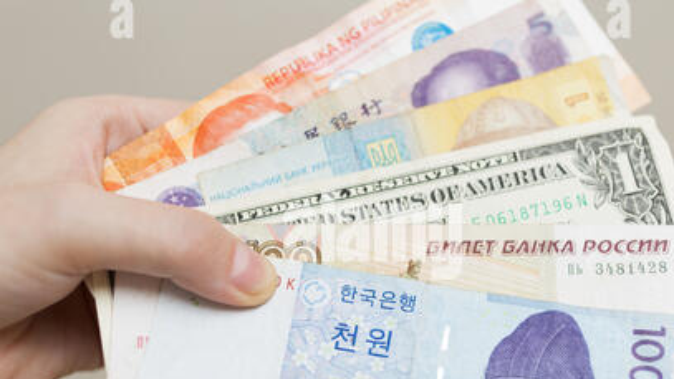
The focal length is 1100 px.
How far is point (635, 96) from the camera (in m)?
0.33
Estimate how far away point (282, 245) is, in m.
0.28
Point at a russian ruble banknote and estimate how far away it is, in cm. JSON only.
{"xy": [467, 268], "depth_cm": 27.5}
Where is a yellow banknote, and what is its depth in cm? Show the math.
Pixel: (431, 131)
Edges: (202, 187), (616, 85)
Span in pixels = sqrt((616 - 202)**2 + (187 - 85)**2) = 426 px
Physical span ~ 11.8 cm
Depth = focal length * physical span / span in pixels = 1100 * 11.8 / 426 = 30.5 cm
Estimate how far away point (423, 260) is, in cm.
27.4
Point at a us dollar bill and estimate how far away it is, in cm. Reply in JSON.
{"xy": [509, 187], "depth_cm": 29.1}
